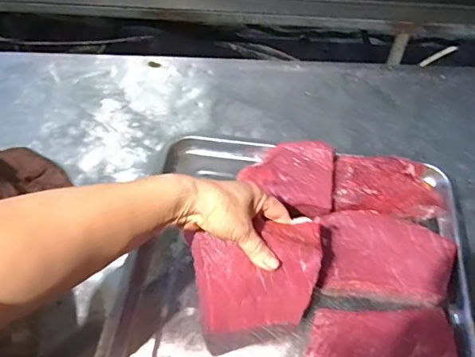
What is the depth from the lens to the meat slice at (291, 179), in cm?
57.5
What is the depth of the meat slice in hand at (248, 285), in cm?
44.7
